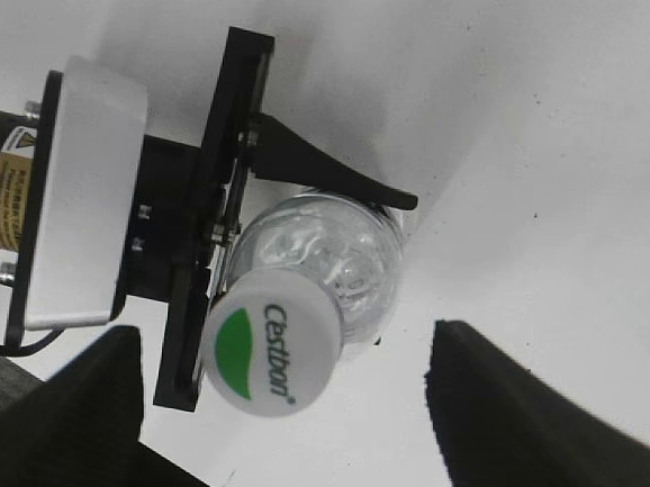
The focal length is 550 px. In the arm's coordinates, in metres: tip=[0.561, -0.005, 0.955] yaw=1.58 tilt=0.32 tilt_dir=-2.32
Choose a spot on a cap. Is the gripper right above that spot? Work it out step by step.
Cap: at (265, 355)
Going straight down, the gripper lands at: (288, 364)
Error right in the picture ~ -0.005 m
Error up in the picture ~ 0.001 m
Picture right, in the arm's axes = (cos(yaw), sin(yaw)) = (cos(1.58), sin(1.58)) = (-0.009, 1.000)
Picture up, in the arm's axes = (-sin(yaw), cos(yaw)) = (-1.000, -0.009)
Move = error right * picture right + error up * picture up = -0.005 * (-0.009, 1.000) + 0.001 * (-1.000, -0.009) = (-0.001, -0.005) m
Target = tip + move = (0.561, -0.005) + (-0.001, -0.005) = (0.560, -0.010) m
Length of the move = sqrt((-0.001)**2 + (-0.005)**2) = 0.005 m
Lined up (within 0.02 m)? 0.005 < 0.02, so yes
